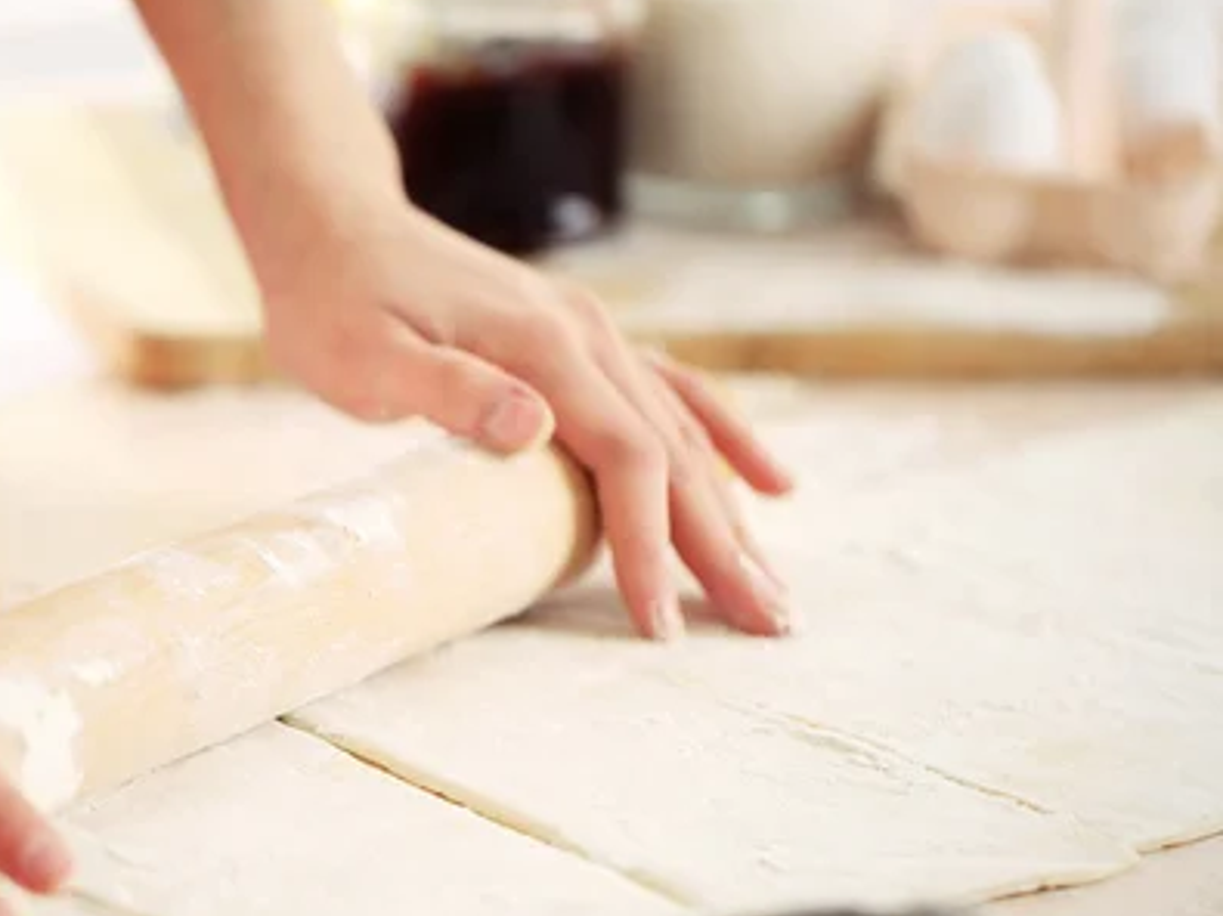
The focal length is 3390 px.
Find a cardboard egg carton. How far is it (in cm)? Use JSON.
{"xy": [1060, 137], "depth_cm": 139.4}
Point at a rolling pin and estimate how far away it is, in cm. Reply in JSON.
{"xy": [196, 645], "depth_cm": 92.0}
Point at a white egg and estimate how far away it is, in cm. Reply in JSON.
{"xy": [1168, 66], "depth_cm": 141.9}
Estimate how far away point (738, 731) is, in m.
0.950
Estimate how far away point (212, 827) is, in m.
0.898
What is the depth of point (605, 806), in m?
0.904
